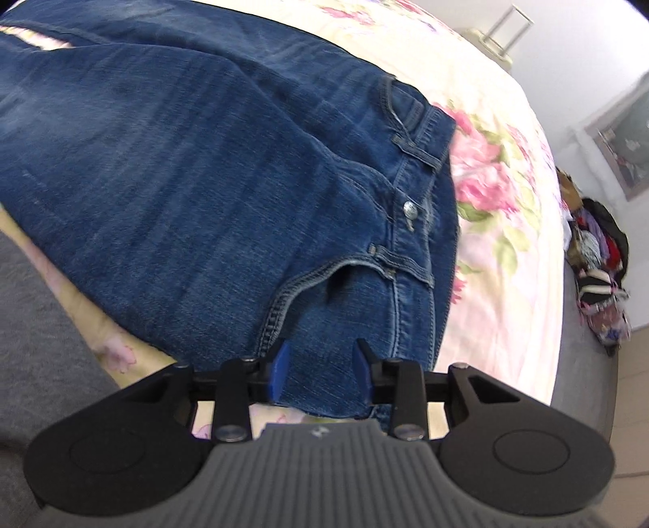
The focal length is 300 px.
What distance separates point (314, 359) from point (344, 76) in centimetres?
32.5

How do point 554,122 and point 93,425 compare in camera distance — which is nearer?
point 93,425

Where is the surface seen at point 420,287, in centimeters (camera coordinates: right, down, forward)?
(8.3, 1.2, 24.3)

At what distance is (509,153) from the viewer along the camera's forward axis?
1.267ft

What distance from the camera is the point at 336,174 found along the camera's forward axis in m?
0.236

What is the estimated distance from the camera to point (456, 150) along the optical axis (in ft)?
1.240

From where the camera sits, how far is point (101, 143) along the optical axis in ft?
0.580

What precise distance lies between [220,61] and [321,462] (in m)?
0.283

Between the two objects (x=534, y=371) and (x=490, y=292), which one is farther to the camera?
(x=534, y=371)

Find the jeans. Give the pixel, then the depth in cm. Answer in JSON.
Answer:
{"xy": [182, 162], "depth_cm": 19.2}

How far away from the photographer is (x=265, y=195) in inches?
8.28

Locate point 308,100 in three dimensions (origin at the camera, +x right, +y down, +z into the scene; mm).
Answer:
(-13, -171, 268)

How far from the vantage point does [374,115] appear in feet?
1.002

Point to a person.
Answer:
(33,325)

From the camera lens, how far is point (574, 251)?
1556 mm

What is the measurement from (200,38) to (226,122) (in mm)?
183

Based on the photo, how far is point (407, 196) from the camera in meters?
0.276

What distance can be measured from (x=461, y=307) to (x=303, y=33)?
42.1 cm

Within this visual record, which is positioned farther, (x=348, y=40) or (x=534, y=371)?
(x=348, y=40)
